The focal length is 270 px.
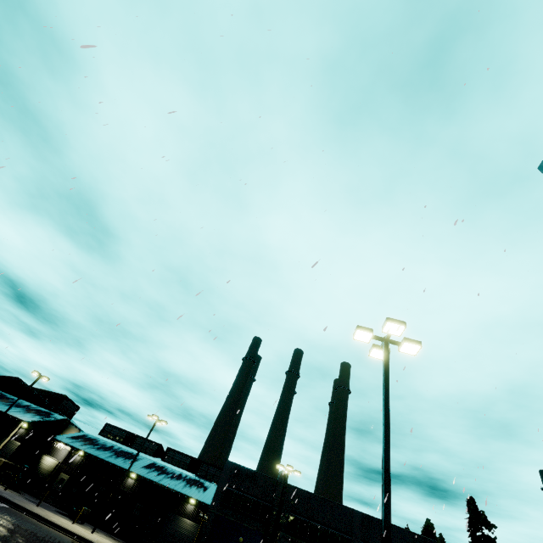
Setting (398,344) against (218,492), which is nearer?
(398,344)

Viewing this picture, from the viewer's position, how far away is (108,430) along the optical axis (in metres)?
46.2

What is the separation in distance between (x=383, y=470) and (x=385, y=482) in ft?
0.98

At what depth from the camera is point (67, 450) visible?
4072cm

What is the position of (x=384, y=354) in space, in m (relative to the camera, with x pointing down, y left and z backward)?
(3.11, -4.26, -10.20)

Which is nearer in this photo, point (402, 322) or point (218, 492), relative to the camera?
point (402, 322)

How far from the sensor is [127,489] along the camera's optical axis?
38062 millimetres

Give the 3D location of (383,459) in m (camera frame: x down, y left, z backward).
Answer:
(5.41, -3.21, -7.82)

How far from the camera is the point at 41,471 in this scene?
37.3 metres

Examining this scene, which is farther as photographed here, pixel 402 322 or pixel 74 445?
pixel 74 445

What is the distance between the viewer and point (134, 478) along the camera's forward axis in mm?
39062

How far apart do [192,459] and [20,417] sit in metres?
24.1

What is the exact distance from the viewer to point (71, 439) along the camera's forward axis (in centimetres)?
3869

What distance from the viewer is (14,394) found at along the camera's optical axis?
41125 millimetres

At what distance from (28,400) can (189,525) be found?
2960cm

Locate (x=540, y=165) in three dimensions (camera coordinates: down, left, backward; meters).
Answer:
(-2.59, -6.56, -6.61)

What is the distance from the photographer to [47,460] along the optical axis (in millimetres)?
37938

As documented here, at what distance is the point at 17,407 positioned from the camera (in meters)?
36.8

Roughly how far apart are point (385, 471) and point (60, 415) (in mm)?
48729

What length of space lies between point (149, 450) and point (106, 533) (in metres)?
14.4

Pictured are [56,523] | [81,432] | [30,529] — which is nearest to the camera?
[30,529]

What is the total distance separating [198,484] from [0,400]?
2957 centimetres

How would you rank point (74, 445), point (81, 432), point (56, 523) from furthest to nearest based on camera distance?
point (81, 432), point (74, 445), point (56, 523)
